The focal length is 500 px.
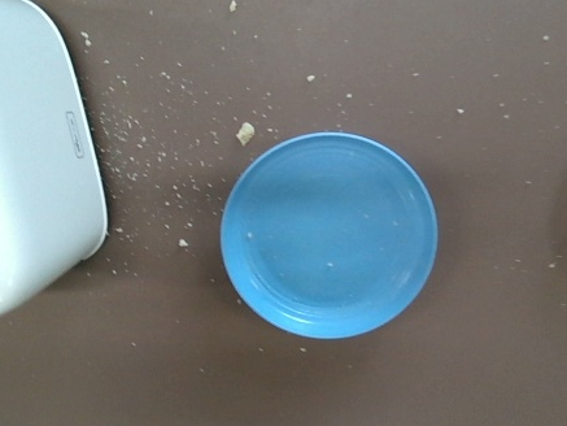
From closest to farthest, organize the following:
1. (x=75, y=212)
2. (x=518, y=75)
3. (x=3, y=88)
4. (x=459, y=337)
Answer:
(x=3, y=88) → (x=75, y=212) → (x=518, y=75) → (x=459, y=337)

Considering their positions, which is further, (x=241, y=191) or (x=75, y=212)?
(x=241, y=191)

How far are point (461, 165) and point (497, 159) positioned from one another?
0.034 m

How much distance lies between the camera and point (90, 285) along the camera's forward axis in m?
0.505

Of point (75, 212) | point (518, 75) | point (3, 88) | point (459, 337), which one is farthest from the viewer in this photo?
point (459, 337)

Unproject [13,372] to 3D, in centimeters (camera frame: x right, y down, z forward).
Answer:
(-28.7, 16.9, 53.4)

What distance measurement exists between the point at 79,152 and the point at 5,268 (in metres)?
0.128

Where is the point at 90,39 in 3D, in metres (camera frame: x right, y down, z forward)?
(-0.165, -0.148, 0.448)

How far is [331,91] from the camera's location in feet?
1.481

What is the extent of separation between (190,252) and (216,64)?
0.176 m

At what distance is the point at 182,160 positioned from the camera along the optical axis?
47.1 cm

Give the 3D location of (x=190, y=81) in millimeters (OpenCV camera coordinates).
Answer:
(-81, -115, 453)

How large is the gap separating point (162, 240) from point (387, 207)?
21.7 centimetres

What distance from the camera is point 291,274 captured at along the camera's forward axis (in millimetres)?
490

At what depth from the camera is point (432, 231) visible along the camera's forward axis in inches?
17.91

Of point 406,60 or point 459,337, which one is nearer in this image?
point 406,60

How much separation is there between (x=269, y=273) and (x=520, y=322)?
263 mm

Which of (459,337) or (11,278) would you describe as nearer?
(11,278)

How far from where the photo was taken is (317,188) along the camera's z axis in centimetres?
46.6

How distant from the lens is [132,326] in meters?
0.515

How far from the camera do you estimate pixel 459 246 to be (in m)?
0.480

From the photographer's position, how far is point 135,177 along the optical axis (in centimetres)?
47.7

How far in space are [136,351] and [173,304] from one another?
2.69 inches
